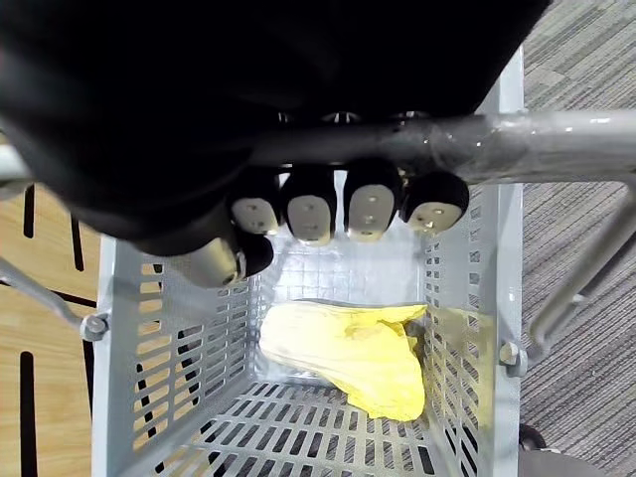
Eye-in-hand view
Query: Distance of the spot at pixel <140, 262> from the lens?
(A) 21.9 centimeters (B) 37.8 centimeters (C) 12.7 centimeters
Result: A
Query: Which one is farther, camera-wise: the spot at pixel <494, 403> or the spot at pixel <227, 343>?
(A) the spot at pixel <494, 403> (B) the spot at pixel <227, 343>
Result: B
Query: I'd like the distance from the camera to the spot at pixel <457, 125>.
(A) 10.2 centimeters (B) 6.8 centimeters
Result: B
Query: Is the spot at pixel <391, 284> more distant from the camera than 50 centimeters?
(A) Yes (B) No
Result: B
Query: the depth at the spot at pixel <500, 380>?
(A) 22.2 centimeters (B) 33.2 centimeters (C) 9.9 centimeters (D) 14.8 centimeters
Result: D
